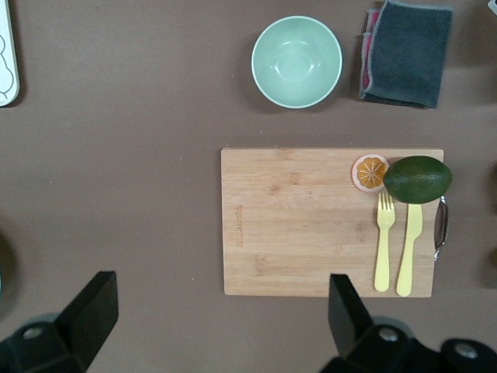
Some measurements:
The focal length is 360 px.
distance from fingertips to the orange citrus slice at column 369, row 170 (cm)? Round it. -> roughly 41 centimeters
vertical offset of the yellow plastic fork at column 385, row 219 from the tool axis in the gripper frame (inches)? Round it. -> 3 inches down
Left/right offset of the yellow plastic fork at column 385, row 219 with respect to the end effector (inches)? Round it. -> 9 inches right
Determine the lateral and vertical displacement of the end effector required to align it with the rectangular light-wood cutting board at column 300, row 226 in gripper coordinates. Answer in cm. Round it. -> 9 centimeters right, then 10 centimeters down
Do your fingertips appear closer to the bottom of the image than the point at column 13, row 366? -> no
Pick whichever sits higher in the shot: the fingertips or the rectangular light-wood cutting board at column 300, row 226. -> the rectangular light-wood cutting board at column 300, row 226
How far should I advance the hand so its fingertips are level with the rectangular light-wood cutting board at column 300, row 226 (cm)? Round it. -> roughly 38 centimeters
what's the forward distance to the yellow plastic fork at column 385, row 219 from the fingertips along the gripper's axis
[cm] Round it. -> roughly 36 centimeters
